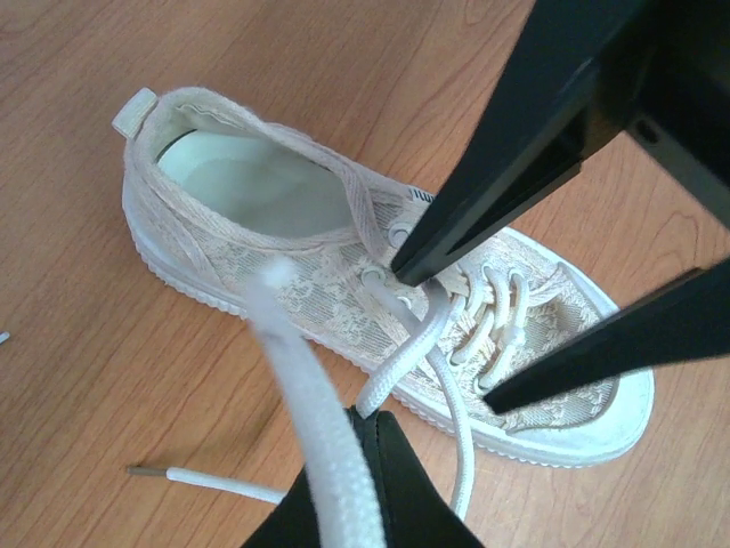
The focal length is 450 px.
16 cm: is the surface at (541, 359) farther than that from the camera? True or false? false
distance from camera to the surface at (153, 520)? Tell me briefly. The surface at (153, 520) is at a depth of 18.9 cm.
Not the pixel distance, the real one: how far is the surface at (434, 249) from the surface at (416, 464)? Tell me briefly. The real-world distance between the surface at (434, 249) and the surface at (416, 464) is approximately 5.4 cm.
